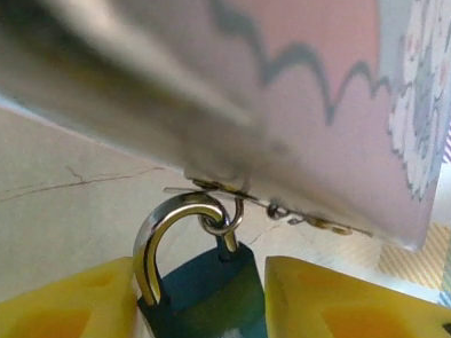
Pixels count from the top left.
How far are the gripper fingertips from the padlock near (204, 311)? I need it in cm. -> 0.6
